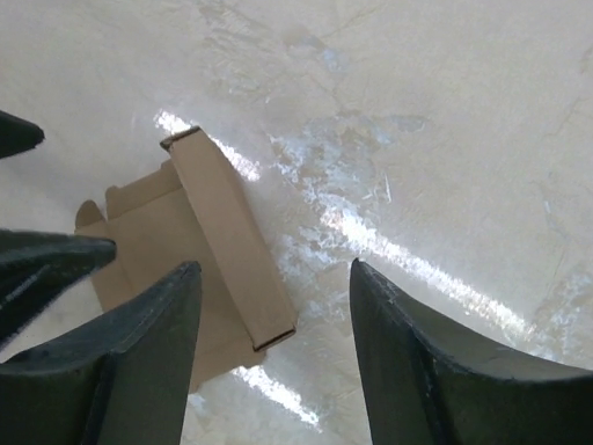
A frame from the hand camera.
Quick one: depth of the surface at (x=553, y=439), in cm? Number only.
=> 4.6
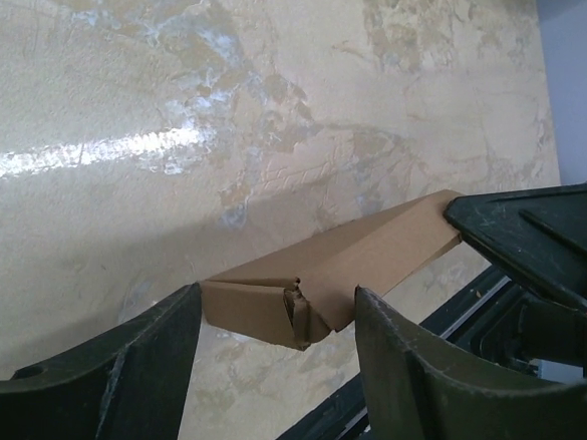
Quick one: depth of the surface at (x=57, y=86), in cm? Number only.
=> 17.6
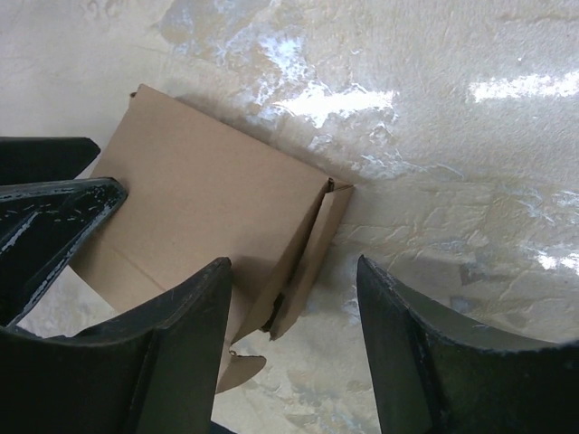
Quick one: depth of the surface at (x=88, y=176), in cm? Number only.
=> 26.3
